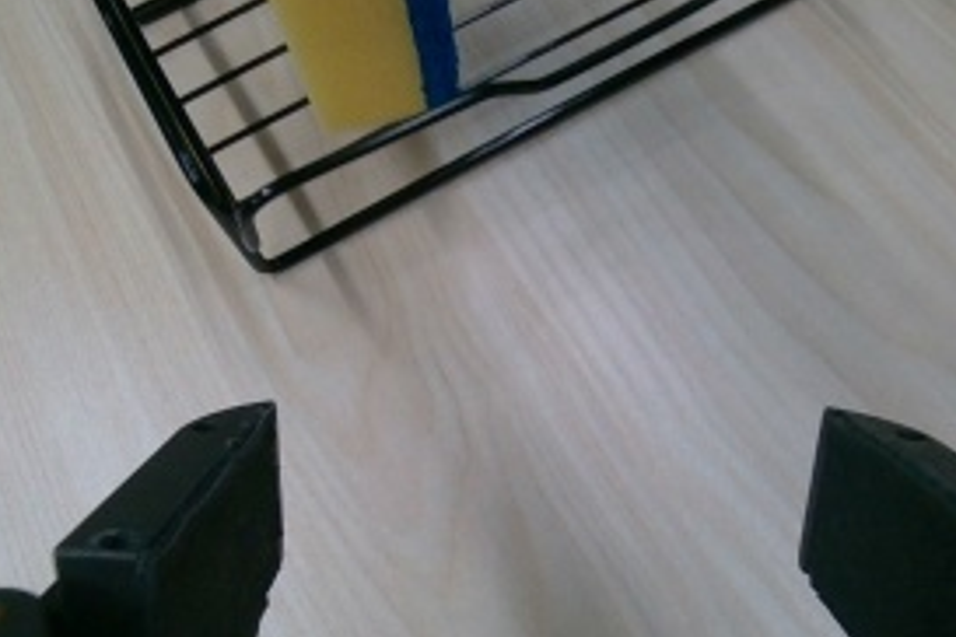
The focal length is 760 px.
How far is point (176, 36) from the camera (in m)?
0.240
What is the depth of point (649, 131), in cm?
21.4
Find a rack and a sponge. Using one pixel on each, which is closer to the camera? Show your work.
Rack: at (565, 33), depth ≈ 22.7 cm
Sponge: at (369, 26), depth ≈ 14.9 cm
Compare the depths: 14.9 < 22.7
Answer: sponge
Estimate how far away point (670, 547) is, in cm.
17.7
